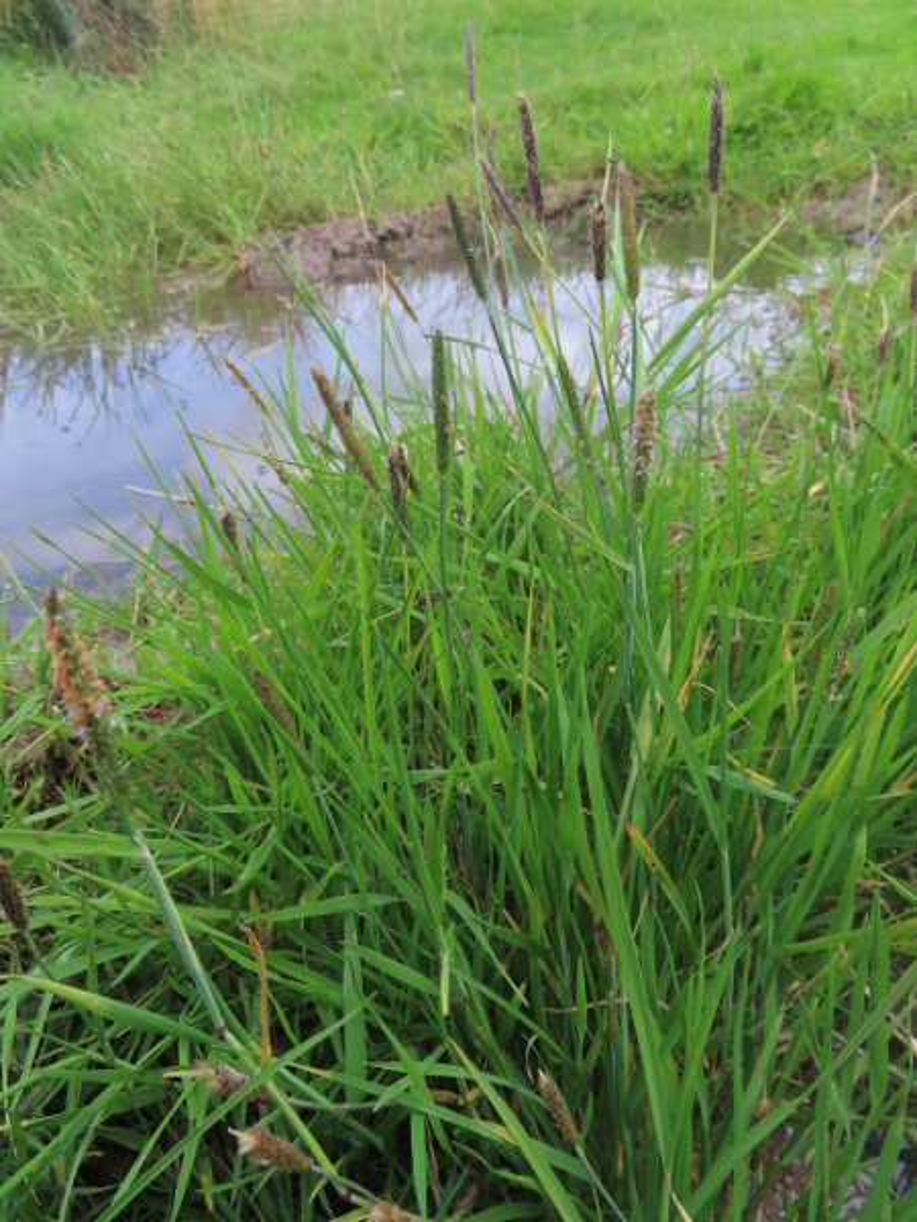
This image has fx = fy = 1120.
farthest of the marsh foxtail seed head at [628, 231] and point [689, 823]: Point [689, 823]
3D dist point [689, 823] to the grass seed head at [441, 404]: 208 mm
the grass seed head at [441, 404] distance to camera: 321 mm
